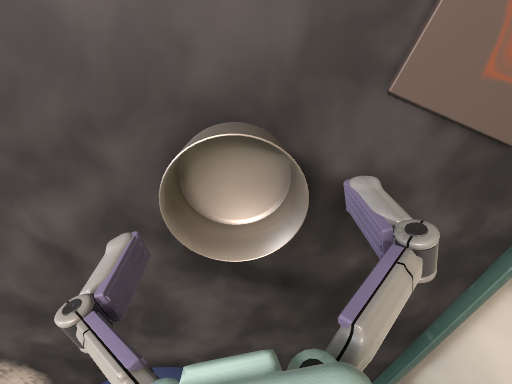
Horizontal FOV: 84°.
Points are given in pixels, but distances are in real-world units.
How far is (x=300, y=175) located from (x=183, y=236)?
6.9 cm

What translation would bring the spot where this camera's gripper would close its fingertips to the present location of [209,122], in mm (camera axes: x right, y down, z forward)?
(-18, -49, 21)

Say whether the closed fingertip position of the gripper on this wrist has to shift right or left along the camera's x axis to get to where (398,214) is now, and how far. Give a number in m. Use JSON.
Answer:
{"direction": "right", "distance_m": 0.053}

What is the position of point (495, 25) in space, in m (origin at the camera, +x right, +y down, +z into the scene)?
(0.110, -0.076, 0.131)

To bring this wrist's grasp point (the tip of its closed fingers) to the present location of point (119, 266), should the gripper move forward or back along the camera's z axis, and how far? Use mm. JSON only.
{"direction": "back", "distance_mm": 19}

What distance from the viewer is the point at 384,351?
0.26 m

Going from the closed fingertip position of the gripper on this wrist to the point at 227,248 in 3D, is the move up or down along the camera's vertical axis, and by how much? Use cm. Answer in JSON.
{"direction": "down", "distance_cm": 2.0}

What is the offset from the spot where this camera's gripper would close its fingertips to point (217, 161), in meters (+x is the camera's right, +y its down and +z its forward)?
(-0.015, -0.029, 0.031)

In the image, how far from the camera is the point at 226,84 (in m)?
0.14

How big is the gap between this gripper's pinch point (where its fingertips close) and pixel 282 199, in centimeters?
4.9

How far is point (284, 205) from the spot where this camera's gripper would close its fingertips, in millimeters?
46

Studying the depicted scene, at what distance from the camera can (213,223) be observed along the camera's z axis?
17.5cm

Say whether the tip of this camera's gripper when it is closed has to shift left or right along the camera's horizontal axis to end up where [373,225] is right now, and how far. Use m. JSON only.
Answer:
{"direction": "right", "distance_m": 0.045}

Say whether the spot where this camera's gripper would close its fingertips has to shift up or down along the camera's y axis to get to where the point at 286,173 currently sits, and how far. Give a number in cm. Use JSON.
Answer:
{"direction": "up", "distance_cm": 2.3}

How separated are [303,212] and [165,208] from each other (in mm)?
69

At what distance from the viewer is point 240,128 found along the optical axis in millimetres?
132

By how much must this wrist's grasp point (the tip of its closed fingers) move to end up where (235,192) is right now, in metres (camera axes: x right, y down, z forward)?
(-0.006, -0.012, 0.041)

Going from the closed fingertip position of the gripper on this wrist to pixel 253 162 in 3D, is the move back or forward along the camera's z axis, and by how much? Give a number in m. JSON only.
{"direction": "forward", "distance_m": 0.033}

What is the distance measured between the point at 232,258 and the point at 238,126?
0.07 m

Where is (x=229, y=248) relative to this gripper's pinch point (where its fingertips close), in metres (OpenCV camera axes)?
(-0.009, 0.020, 0.033)
